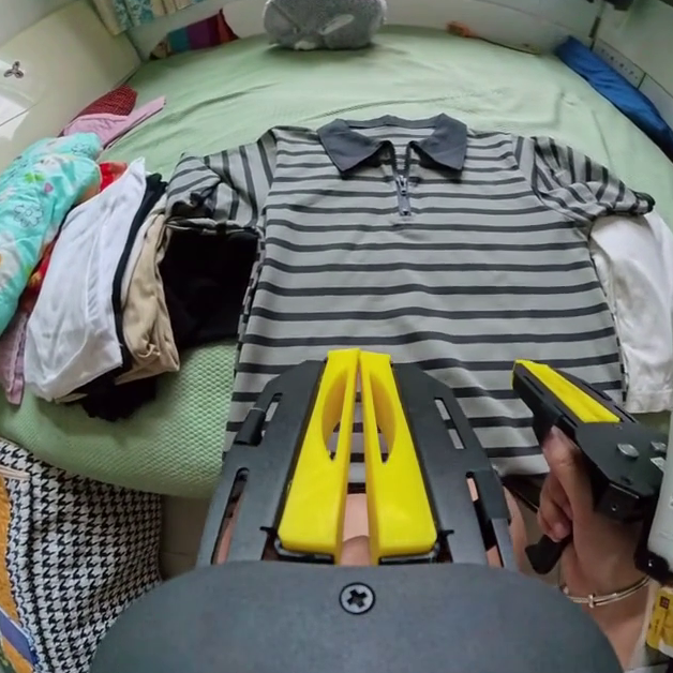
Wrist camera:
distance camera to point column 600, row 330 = 31.8 centimeters
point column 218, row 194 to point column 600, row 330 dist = 62.5 centimeters
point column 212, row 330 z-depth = 40.0 centimeters
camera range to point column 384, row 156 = 47.6 centimeters
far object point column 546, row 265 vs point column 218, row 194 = Point column 218, row 194
